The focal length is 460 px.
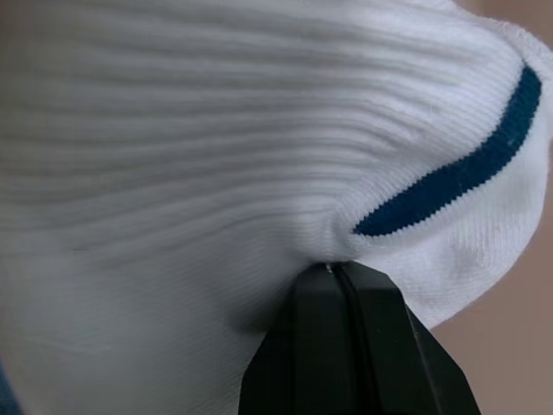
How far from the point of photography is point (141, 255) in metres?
0.069

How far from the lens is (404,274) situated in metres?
0.091

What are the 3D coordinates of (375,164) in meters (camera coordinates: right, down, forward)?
(0.016, -0.007, 0.072)

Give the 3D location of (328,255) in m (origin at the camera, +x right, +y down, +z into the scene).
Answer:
(0.009, 0.009, 0.081)

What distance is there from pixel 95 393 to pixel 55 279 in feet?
0.080

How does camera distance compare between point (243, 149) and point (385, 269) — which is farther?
point (385, 269)

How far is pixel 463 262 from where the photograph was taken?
0.308 feet

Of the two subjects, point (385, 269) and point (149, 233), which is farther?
point (385, 269)

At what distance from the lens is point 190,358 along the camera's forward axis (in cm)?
8.2

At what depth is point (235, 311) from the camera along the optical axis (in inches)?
3.21

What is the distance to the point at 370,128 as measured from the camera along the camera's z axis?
66mm

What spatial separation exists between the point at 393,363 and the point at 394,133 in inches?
1.29

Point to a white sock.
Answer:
(158, 124)

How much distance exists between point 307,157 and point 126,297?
0.035 meters

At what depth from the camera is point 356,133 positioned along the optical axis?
66 mm

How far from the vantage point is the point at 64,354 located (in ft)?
0.239

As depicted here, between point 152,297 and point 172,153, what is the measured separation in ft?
0.083
